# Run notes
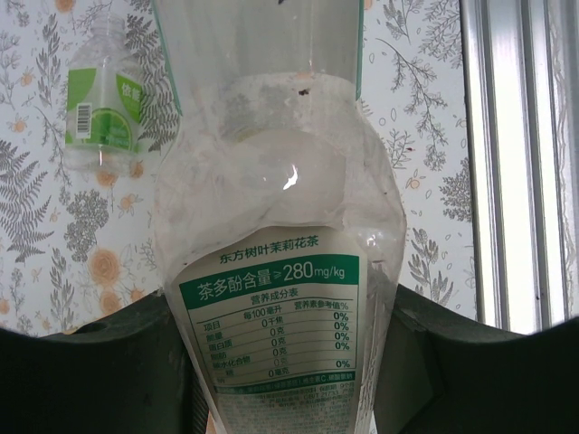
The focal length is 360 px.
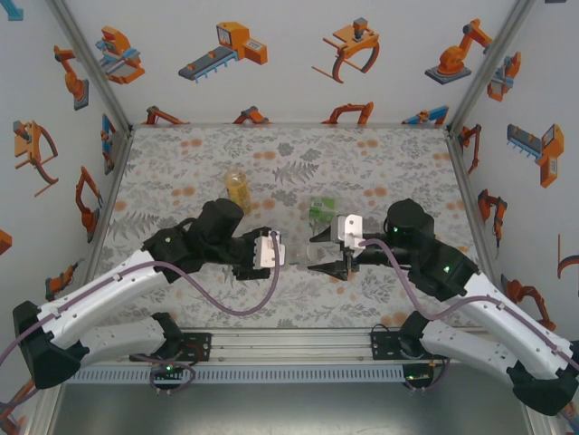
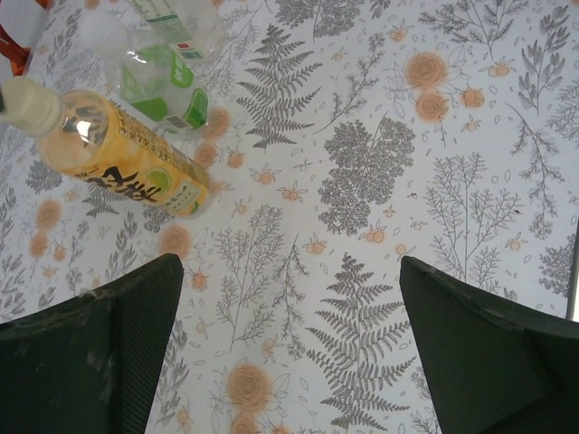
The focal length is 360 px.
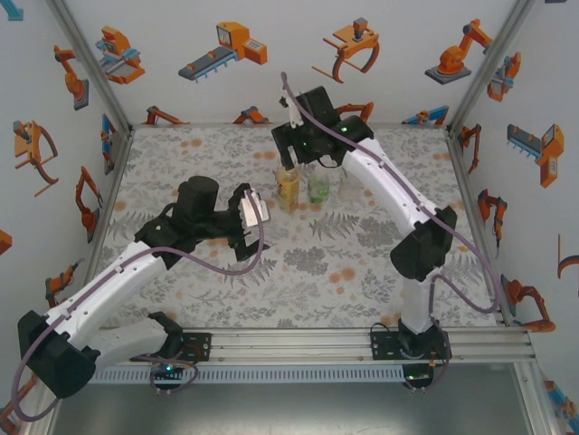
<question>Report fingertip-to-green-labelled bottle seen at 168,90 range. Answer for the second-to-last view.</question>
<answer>about 25.2 cm</answer>
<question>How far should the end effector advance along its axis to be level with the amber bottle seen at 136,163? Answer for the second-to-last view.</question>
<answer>about 12.5 cm</answer>
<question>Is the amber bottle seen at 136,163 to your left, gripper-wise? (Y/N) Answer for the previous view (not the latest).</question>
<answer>Y</answer>
